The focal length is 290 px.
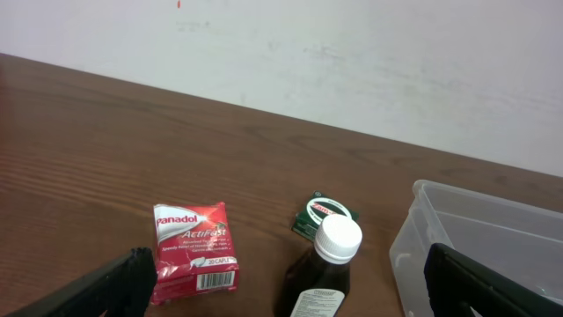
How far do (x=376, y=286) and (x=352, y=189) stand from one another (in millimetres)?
167

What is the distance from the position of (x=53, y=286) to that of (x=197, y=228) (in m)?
0.118

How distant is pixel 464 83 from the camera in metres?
0.570

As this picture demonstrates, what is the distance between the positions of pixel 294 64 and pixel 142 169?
341mm

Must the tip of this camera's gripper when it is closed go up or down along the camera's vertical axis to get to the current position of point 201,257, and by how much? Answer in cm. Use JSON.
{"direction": "down", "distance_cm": 4.9}

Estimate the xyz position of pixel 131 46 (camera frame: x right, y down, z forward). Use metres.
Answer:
(-0.295, -0.219, 0.548)

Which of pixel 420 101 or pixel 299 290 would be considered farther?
pixel 420 101

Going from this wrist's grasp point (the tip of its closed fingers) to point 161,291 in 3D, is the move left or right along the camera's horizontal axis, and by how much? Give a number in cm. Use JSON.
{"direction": "left", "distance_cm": 9.9}

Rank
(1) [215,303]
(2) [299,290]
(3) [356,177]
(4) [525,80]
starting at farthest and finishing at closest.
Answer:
(4) [525,80] → (3) [356,177] → (1) [215,303] → (2) [299,290]

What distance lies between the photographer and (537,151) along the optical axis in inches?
25.51

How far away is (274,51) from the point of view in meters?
0.547

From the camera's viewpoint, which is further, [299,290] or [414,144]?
[414,144]

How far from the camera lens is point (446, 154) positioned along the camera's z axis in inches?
25.27

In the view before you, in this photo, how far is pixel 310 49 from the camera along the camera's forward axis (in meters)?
0.544

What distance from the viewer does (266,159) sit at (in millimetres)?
456

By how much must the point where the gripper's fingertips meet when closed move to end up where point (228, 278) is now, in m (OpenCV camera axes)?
(-0.048, 0.071, 0.154)

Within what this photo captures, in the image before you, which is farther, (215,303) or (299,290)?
(215,303)

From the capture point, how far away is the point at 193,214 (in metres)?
0.278

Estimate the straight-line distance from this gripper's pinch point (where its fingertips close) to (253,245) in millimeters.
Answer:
225

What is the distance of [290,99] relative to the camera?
1.956 ft

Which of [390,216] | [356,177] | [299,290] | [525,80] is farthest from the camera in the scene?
[525,80]

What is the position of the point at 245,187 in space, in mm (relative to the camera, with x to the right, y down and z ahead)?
(-52, 38, 388)

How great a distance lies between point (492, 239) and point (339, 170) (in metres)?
0.226

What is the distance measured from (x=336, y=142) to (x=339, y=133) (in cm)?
4.6

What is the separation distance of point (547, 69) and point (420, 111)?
244 millimetres

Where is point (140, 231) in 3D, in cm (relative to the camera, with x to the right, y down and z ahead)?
(-14.7, 7.4, 29.1)

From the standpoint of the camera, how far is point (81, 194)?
1.026 ft
